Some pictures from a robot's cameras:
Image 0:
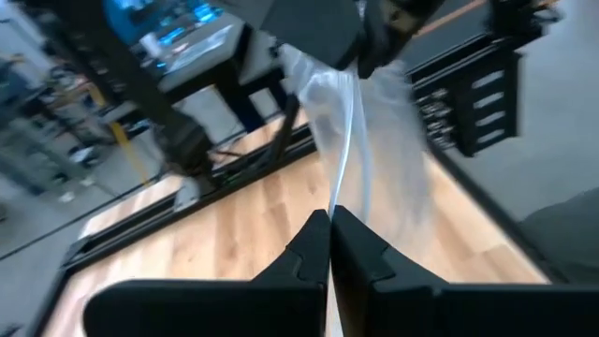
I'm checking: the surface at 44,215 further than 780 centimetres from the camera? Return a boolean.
false

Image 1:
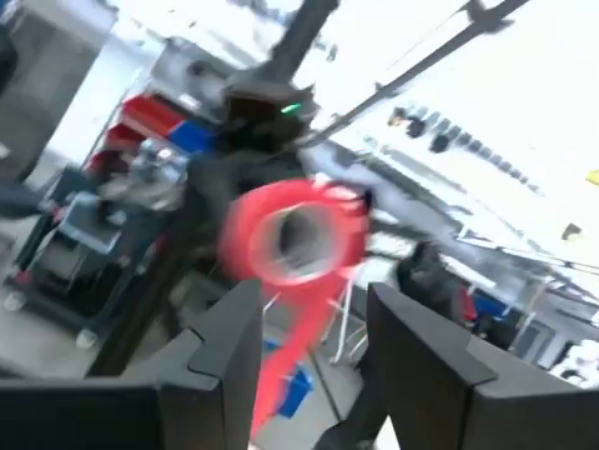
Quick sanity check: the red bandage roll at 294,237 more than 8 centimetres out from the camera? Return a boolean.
true

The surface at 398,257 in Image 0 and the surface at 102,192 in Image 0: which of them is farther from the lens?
the surface at 102,192 in Image 0

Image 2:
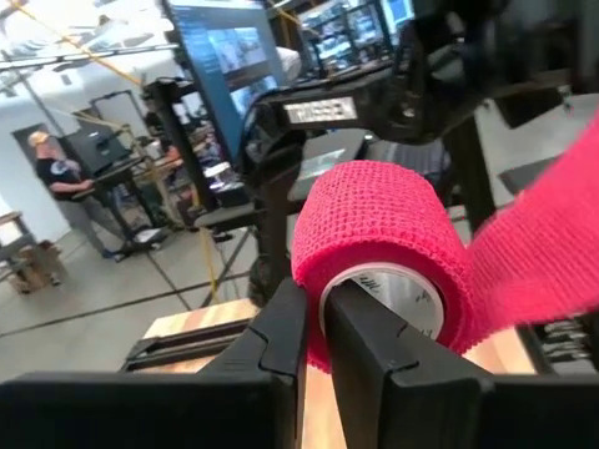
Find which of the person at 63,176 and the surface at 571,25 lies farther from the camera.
the person at 63,176

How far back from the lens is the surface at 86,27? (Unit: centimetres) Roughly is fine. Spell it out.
four hundred sixty-one centimetres

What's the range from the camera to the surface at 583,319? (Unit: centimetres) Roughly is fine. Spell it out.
sixty-four centimetres

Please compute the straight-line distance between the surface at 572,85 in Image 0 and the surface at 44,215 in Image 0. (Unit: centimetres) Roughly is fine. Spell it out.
four hundred sixty-four centimetres

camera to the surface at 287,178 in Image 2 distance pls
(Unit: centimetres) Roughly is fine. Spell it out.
fifty-two centimetres

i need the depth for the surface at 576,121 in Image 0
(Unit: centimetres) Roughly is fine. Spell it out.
one hundred thirty-four centimetres

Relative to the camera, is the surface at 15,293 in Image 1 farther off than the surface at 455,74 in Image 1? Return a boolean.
false

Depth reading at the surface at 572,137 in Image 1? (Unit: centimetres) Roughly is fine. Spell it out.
three hundred fifty centimetres

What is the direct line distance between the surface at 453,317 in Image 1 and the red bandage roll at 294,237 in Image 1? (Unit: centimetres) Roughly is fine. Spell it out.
forty-four centimetres

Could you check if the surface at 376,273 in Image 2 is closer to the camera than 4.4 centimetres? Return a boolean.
false

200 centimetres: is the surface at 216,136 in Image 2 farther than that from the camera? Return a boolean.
false

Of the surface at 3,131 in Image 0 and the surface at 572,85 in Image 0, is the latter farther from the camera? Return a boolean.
false

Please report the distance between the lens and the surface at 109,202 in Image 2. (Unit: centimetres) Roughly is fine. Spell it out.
four hundred one centimetres

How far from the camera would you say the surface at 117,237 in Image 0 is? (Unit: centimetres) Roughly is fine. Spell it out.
sixty-three centimetres

